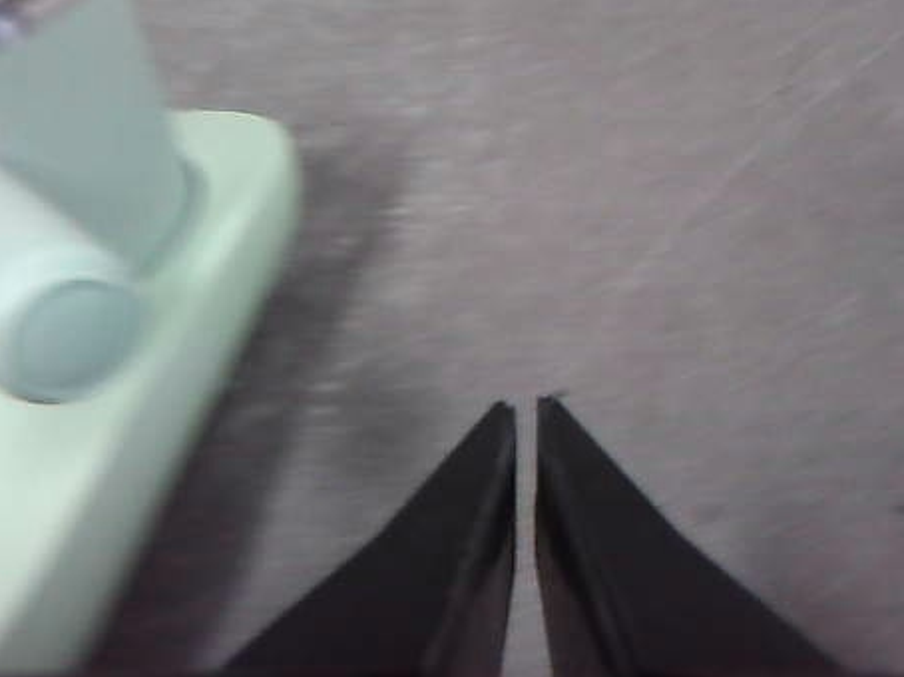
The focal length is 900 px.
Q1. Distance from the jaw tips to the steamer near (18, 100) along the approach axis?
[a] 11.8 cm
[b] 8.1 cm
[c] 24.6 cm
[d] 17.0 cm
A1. [a] 11.8 cm

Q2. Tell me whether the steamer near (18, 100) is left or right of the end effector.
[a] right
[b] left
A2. [b] left

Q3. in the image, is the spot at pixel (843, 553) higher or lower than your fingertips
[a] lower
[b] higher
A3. [a] lower

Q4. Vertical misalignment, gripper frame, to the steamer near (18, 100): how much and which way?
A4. 1.7 cm up.

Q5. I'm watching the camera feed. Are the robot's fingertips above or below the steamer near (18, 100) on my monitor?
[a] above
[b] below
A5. [b] below

